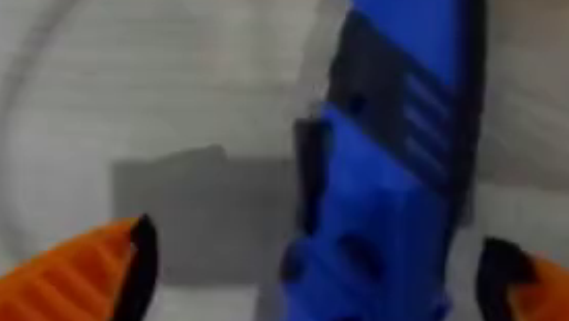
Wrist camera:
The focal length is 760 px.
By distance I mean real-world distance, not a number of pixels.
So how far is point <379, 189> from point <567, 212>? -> 8.1 centimetres
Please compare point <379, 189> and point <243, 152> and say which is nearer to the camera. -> point <379, 189>
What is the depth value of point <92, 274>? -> 18.1 centimetres
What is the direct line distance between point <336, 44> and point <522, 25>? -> 5.9 centimetres
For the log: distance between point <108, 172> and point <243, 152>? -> 4.5 centimetres
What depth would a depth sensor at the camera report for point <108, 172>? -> 25.2 centimetres
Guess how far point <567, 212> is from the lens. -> 25.5 centimetres
